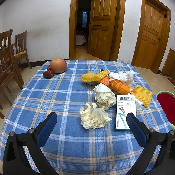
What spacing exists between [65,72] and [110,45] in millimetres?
1634

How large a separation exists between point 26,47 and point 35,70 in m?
0.611

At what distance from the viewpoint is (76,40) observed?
2953mm

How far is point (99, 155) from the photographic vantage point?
0.124m

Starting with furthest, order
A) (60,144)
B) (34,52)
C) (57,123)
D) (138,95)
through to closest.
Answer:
(34,52) > (138,95) > (57,123) > (60,144)

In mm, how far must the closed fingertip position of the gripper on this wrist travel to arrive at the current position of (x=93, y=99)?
116

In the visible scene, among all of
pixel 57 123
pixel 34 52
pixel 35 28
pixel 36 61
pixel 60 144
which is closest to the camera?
pixel 60 144

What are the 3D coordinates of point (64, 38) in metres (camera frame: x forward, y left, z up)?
(1.322, 0.450, 0.932)

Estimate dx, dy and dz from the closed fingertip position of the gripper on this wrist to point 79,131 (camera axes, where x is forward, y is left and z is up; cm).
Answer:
(3.7, 2.7, -6.3)

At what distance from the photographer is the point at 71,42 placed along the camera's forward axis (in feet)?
4.555

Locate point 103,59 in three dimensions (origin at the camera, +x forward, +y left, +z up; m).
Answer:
(1.954, -0.387, 0.708)

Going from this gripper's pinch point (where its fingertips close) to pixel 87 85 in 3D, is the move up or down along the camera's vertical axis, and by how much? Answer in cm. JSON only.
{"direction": "up", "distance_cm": 4.4}

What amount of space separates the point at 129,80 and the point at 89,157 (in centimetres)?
23.3

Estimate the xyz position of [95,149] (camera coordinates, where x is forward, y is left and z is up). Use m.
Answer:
(0.136, -0.014, -0.128)

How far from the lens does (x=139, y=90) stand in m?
0.263

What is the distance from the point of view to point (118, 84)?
0.205 meters

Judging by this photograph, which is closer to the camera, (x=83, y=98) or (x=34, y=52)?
(x=83, y=98)

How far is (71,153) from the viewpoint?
12.7cm

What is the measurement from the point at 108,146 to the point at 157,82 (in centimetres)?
198.7

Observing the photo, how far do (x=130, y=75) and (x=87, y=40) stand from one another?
3.567 meters

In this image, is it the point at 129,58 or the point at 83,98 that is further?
the point at 129,58

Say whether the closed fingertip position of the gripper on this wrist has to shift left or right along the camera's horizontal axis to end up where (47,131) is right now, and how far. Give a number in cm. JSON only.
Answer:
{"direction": "left", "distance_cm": 5.3}

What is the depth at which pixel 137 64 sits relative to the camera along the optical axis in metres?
1.838

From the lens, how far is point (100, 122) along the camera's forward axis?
0.521 ft

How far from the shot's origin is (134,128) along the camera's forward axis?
0.255 feet

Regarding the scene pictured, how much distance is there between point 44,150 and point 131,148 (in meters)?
0.193

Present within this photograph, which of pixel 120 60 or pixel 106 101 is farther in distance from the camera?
pixel 120 60
